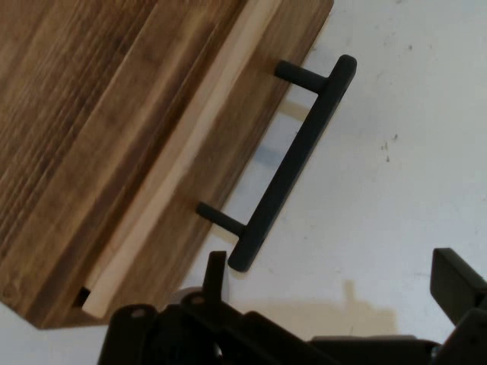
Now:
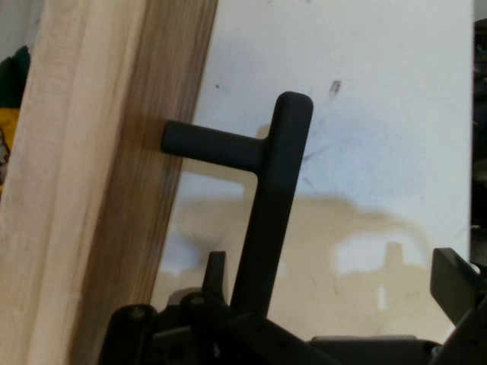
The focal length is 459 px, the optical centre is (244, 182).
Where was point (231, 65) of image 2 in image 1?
out of view
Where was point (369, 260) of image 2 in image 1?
out of view
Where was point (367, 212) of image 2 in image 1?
out of view
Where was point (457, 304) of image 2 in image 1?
on the gripper
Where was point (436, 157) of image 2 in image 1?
out of view
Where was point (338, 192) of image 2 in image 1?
out of view
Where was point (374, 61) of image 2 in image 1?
out of view
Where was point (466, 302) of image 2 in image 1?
on the gripper
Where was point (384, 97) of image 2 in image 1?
out of view
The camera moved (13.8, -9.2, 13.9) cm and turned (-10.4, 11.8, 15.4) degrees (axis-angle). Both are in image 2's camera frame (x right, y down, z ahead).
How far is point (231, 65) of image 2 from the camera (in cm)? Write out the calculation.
In image 1: out of view, so can't triangulate
Depth ≈ 25.0 cm
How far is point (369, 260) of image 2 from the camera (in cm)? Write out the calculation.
In image 1: out of view, so can't triangulate
Depth ≈ 24.1 cm
